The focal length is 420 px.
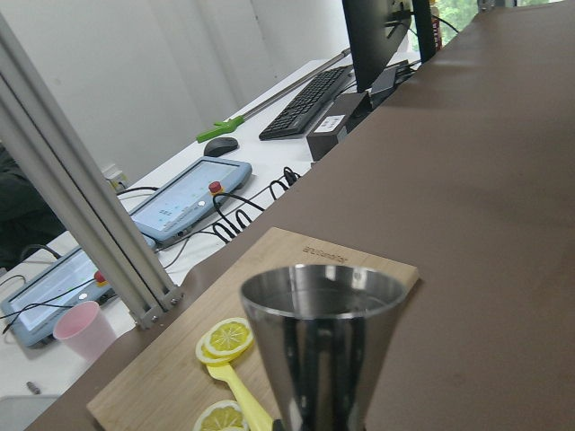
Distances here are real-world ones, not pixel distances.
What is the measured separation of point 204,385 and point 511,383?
0.964ft

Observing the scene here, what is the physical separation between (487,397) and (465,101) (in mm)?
600

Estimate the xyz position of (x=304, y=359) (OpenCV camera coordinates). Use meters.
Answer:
(0.004, 0.034, 0.100)

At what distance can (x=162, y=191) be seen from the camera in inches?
42.59

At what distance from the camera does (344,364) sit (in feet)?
0.328

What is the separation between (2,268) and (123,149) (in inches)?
59.98

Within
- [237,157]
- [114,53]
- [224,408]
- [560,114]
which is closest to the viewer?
[224,408]

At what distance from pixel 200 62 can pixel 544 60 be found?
2.136 metres

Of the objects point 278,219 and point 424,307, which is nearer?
point 424,307

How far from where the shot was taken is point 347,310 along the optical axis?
0.130 m

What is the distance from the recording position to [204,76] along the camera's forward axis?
2636 mm

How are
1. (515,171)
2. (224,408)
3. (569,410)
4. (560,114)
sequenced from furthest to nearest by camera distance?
1. (560,114)
2. (515,171)
3. (224,408)
4. (569,410)

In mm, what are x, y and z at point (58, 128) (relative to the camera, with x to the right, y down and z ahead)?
(-238, -93, 433)

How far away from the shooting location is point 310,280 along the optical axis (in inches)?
5.27

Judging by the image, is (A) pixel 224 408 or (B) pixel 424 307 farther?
(B) pixel 424 307

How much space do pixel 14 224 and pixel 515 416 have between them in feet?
4.338

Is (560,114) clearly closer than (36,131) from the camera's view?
No

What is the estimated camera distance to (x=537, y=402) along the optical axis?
34.1 cm

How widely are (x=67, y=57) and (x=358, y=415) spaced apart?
102.74 inches

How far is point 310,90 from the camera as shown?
4.398 feet

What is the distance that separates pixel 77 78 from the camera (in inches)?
90.26

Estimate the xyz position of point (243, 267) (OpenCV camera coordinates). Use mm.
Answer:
(-61, 68, 576)

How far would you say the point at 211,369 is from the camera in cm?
43.9
